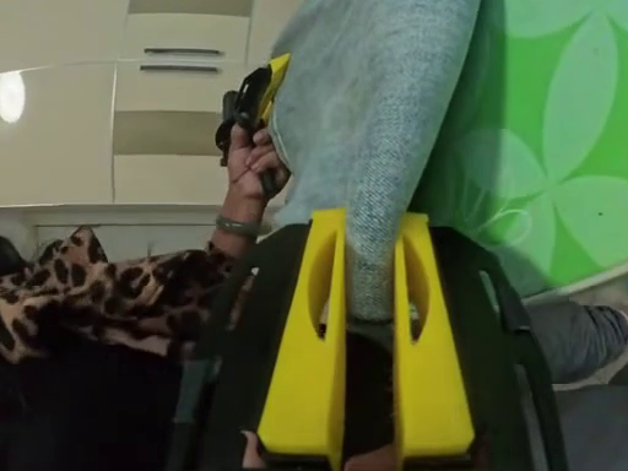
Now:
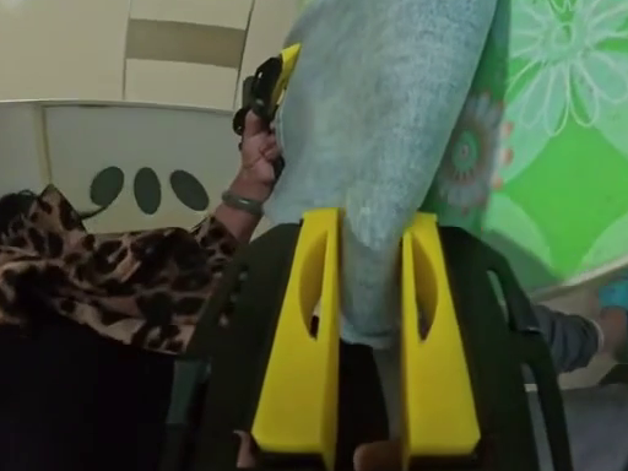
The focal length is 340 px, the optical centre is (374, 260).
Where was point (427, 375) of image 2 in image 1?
moved
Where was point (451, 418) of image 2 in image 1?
moved
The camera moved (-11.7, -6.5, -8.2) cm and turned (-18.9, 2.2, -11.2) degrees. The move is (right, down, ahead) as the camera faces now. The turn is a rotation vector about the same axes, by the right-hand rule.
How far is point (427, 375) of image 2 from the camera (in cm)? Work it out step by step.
In image 1: it moved, so can't triangulate
Estimated depth ≈ 7.0 cm
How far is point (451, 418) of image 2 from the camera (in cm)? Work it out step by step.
In image 1: it moved, so can't triangulate
Estimated depth ≈ 6.3 cm
